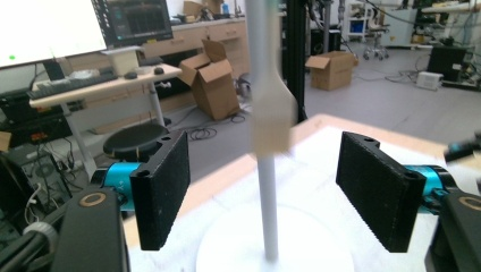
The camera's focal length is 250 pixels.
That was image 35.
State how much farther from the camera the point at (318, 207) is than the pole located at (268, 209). 0.4ft
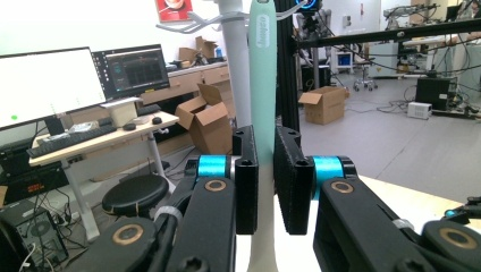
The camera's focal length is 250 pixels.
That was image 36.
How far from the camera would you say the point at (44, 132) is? 5.0ft
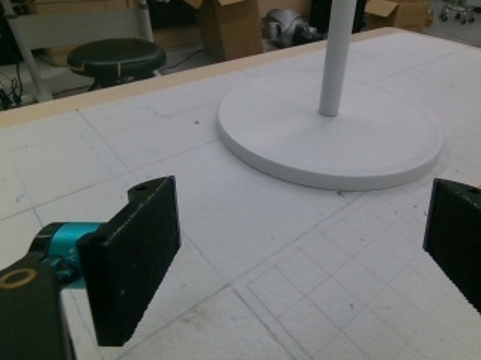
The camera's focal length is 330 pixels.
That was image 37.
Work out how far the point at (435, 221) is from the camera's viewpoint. 0.3ft
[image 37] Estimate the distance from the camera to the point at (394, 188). 0.7ft
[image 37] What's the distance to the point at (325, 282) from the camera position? 0.5ft
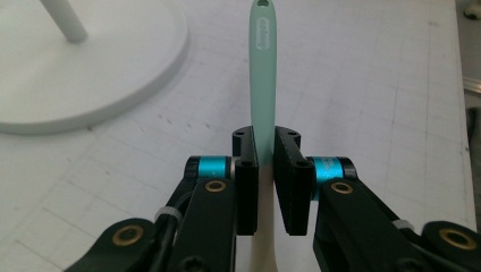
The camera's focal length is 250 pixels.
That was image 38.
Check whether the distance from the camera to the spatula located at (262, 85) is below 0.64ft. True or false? True
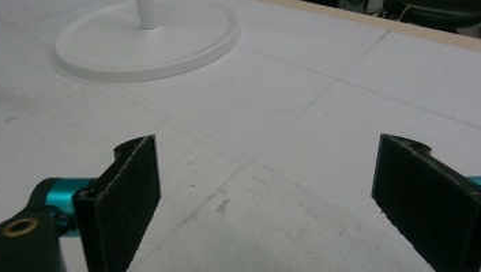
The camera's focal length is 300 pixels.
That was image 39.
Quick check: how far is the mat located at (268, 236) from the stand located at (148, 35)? 0.9ft
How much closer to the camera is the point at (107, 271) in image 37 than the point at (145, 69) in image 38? 0.4ft
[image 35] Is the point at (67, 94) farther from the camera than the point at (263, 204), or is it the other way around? The point at (67, 94)
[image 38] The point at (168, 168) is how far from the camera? 0.5ft
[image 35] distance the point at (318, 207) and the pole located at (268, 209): 0.5ft
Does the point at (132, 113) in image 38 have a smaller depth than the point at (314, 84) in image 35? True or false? True
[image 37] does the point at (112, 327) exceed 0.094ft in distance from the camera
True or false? True
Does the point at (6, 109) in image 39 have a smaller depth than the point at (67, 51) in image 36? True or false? True
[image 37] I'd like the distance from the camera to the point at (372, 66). 1.5ft
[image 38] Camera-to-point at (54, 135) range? 0.6ft
